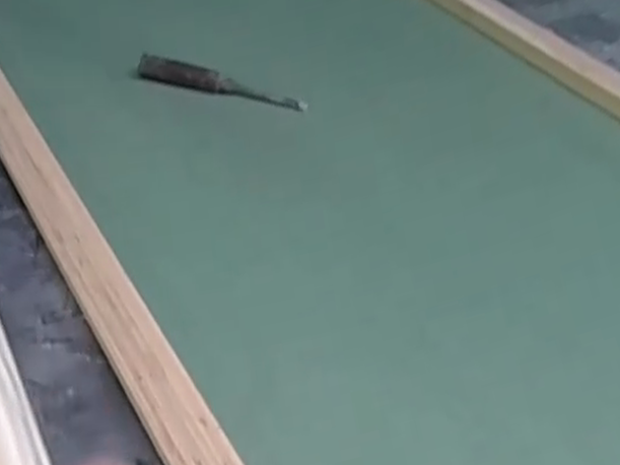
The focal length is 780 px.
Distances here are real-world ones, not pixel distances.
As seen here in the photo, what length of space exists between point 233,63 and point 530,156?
415mm

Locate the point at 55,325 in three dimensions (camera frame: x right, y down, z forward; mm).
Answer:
(-253, 92, 768)

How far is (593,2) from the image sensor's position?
4.312ft

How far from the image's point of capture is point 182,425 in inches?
25.54

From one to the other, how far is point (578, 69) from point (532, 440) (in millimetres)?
614

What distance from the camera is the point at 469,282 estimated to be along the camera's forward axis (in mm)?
812

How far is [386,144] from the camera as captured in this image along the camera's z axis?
0.998 metres

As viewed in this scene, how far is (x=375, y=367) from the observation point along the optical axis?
28.83 inches

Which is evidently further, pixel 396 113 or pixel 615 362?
pixel 396 113

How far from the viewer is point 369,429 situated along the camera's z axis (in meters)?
0.694

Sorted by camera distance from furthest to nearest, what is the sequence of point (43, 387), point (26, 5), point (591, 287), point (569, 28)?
1. point (569, 28)
2. point (26, 5)
3. point (591, 287)
4. point (43, 387)

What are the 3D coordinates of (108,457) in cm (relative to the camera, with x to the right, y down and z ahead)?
(-17.3, 19.2, 66.4)

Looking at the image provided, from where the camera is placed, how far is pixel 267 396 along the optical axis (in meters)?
0.717

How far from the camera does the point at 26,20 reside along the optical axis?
110.4 centimetres

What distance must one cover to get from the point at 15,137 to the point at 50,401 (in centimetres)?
37.2

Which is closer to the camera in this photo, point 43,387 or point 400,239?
point 43,387

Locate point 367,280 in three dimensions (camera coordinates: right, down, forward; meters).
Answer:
(0.059, 0.049, 0.805)

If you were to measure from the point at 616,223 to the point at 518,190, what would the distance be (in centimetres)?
11.4

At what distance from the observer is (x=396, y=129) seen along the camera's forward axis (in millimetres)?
1004

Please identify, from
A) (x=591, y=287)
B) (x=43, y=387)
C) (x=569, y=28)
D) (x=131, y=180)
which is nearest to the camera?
(x=43, y=387)

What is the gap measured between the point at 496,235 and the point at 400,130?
0.674 ft

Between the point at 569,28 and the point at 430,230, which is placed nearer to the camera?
the point at 430,230

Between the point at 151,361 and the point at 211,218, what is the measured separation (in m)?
0.241
